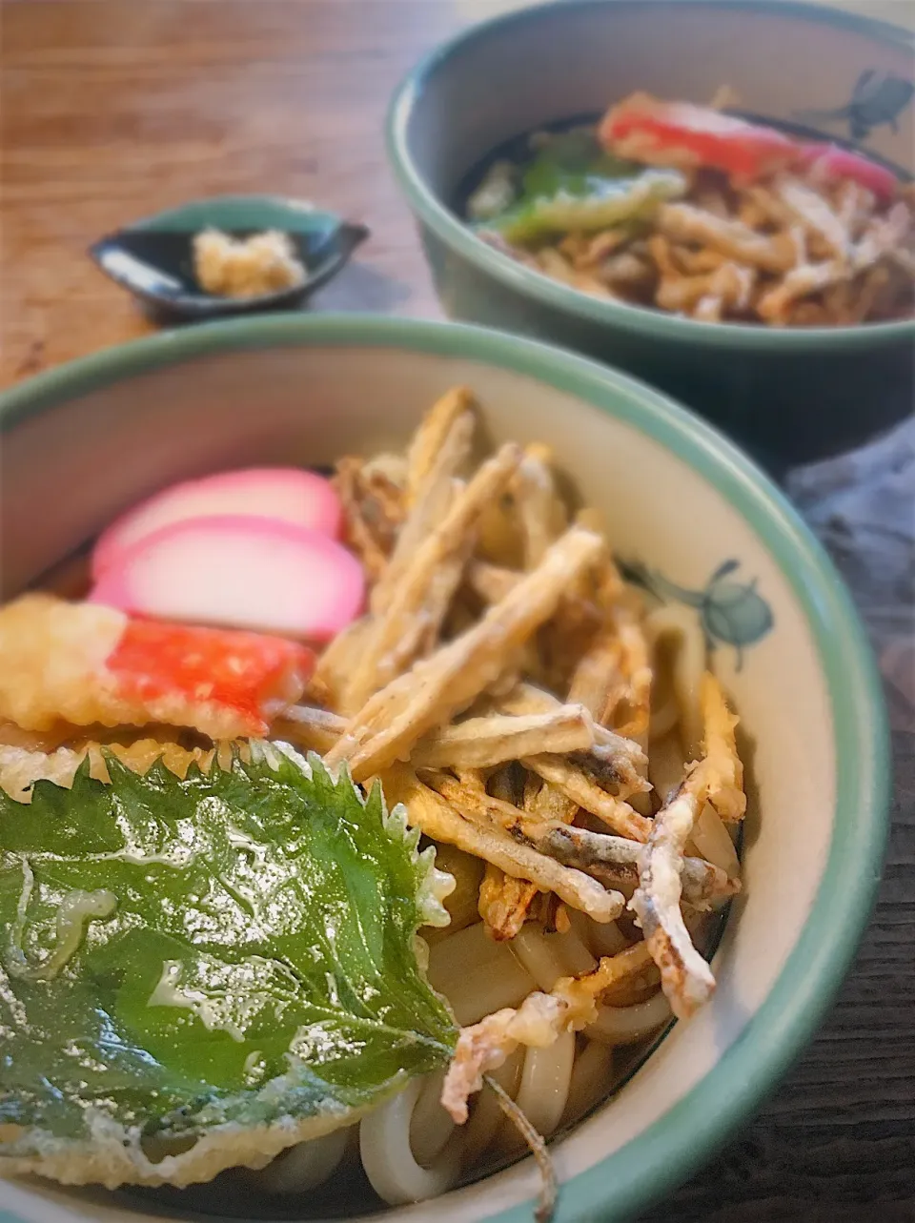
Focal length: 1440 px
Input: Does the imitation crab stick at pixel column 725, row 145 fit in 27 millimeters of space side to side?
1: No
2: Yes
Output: 2: Yes
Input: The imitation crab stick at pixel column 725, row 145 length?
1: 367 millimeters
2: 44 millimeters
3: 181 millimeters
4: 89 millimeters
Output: 4: 89 millimeters
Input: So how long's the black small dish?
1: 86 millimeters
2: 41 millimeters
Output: 1: 86 millimeters
